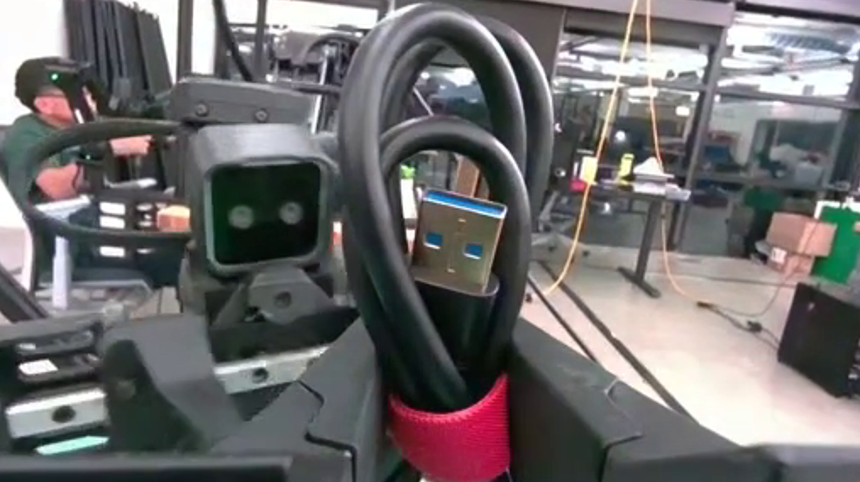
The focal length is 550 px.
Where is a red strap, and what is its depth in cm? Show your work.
Location: (451, 430)
Edge pixels: (398, 448), (509, 424)
Size in pixels = sqrt((509 - 398)^2 + (448 - 424)^2) = 114 px
True size: about 1.8 cm
Distance from the camera = focal length * true size / size in pixels = 550 * 1.8 / 114 = 8.7 cm
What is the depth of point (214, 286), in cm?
19.8
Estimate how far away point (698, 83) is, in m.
4.651
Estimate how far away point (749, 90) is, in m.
4.642
